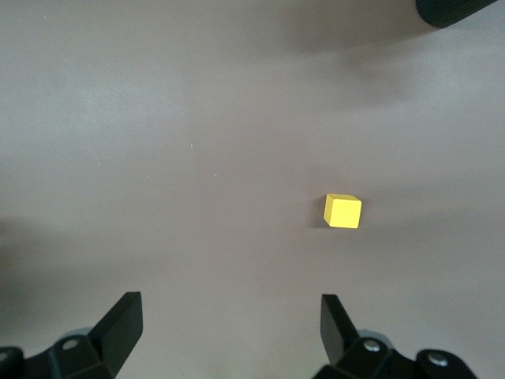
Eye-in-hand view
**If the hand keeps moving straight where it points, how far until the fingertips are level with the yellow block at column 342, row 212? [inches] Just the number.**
13.9

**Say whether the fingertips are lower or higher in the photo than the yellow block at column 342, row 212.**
lower

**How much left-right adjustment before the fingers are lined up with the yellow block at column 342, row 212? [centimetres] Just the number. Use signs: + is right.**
+16.4

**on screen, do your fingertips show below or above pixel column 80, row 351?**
above

